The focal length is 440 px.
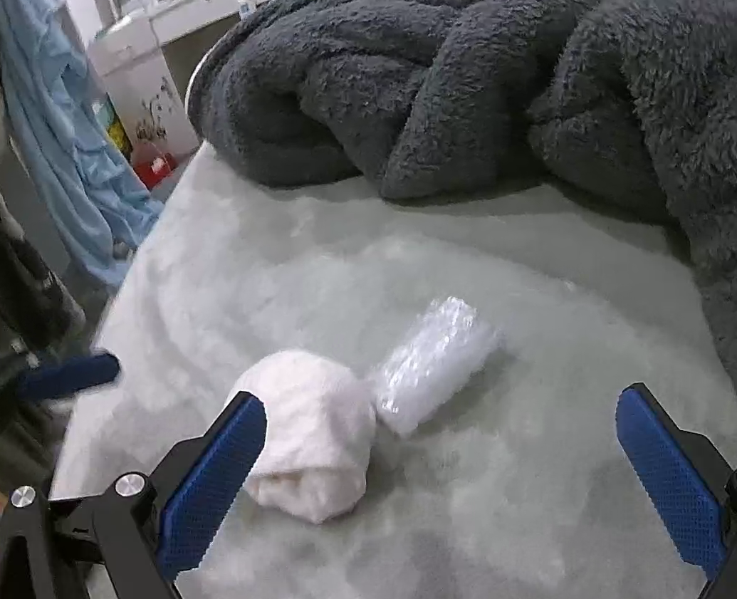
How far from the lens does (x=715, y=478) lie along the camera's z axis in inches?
2.35

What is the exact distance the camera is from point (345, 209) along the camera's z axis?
0.321 metres

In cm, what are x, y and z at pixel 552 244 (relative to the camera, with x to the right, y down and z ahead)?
(10.7, -3.1, 23.7)

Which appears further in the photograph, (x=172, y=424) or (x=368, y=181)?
(x=368, y=181)

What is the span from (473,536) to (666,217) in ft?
0.660

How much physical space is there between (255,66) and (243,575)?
308 mm

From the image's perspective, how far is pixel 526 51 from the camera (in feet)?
0.643

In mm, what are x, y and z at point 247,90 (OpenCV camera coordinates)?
(-95, -151, 290)

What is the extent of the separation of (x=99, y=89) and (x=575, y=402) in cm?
130.4

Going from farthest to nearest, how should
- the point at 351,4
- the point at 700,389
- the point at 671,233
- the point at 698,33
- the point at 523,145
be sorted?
the point at 351,4, the point at 523,145, the point at 671,233, the point at 700,389, the point at 698,33

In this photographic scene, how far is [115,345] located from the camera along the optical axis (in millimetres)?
295

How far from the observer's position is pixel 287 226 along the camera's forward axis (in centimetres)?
32.6

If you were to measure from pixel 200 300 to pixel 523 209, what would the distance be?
0.750ft

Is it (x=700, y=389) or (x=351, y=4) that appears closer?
(x=700, y=389)

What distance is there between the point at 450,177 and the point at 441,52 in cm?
8.2

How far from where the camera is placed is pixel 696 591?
0.317 feet

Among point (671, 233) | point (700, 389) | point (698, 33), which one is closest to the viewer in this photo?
point (698, 33)

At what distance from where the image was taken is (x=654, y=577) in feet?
0.356

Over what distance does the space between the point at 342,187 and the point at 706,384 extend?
0.951ft

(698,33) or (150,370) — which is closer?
(698,33)

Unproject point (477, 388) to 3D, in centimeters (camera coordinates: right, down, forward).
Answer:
(4.8, 4.0, 18.9)

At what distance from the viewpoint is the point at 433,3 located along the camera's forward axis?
12.06 inches

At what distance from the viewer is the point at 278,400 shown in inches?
6.36
